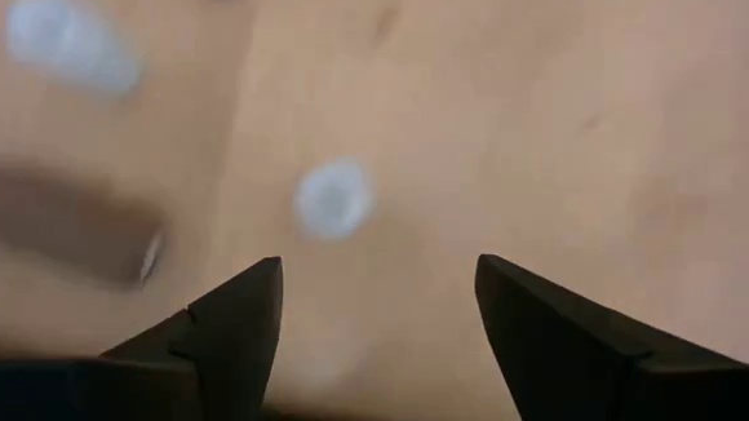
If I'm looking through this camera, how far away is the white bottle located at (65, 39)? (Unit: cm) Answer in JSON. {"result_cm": 23}
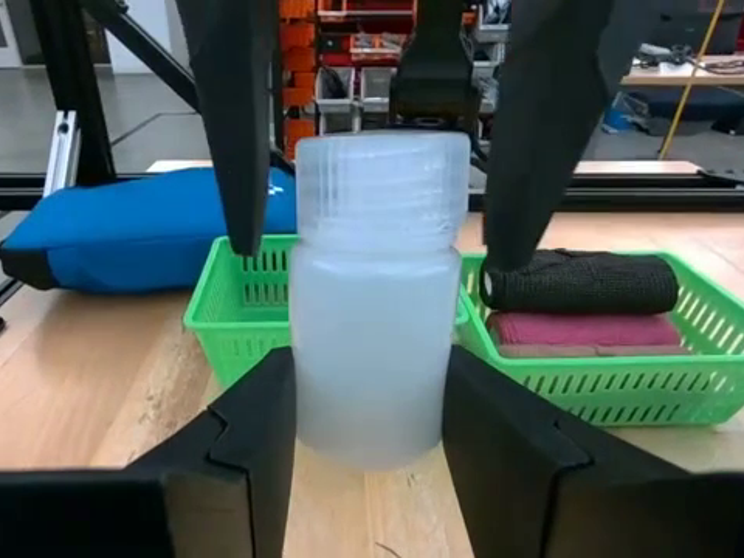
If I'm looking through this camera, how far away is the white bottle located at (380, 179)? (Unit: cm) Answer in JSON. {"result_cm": 8}
